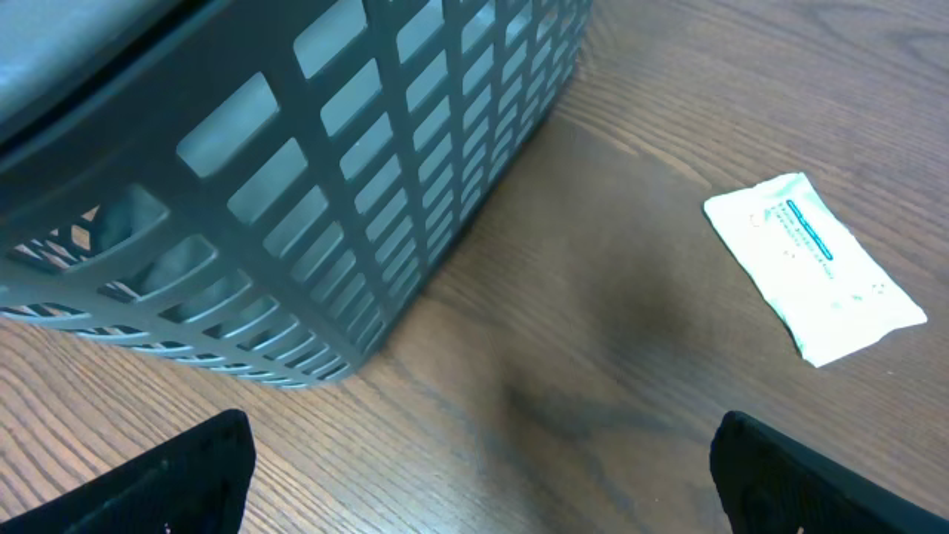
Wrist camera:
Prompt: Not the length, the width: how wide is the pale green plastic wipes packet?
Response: 2.9 inches.

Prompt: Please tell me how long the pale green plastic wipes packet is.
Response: 5.1 inches.

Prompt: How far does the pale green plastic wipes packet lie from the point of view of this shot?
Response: 12.3 inches.

